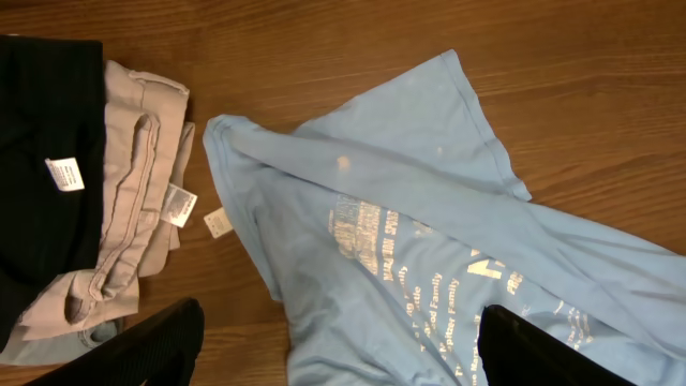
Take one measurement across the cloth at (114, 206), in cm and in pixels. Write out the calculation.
Physical size ≈ 24.7 cm
Edges: (73, 330), (159, 76)
Size in pixels = √((159 - 73)² + (330 - 76)²) = 268 px
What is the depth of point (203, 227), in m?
0.378
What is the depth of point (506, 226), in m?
0.390
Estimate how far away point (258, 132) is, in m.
0.352
